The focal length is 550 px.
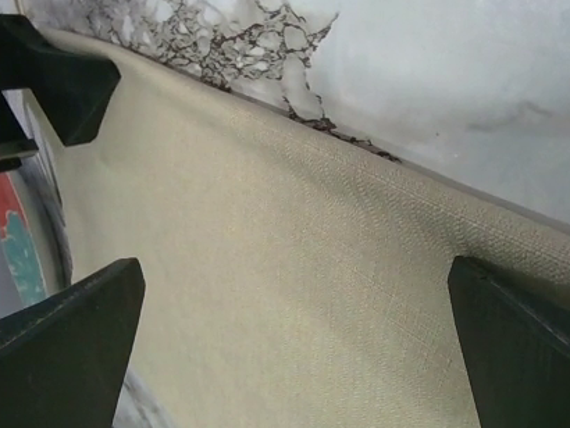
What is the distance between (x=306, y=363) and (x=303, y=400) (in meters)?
0.021

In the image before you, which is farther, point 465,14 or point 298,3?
point 298,3

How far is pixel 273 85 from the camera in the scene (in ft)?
0.657

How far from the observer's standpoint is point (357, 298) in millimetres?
190

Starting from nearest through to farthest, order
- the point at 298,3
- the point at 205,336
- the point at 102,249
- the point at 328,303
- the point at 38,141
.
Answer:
the point at 298,3 < the point at 328,303 < the point at 205,336 < the point at 102,249 < the point at 38,141

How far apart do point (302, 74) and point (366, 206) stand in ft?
0.166

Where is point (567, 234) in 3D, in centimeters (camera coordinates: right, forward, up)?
(6.5, 12.2, -0.5)

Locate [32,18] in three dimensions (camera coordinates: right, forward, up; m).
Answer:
(-0.199, 0.436, 0.155)

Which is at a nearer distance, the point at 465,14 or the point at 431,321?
the point at 465,14

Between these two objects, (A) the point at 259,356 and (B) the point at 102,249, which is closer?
(A) the point at 259,356

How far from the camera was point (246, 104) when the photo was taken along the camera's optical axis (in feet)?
0.701

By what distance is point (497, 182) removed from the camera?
134 millimetres

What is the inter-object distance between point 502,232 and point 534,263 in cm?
1.1

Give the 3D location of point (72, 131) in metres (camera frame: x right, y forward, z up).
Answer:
(-0.133, 0.349, 0.052)

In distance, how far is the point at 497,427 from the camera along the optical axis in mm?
114

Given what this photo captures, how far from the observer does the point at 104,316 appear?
0.126 m

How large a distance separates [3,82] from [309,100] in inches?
10.08

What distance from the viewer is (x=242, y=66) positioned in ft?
0.700

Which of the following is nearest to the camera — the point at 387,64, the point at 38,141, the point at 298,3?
the point at 387,64

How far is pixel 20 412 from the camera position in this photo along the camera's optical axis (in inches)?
3.63

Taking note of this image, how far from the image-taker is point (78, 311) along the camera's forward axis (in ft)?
0.371

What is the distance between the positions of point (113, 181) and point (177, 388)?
14.5 centimetres

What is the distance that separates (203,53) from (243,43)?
33 millimetres
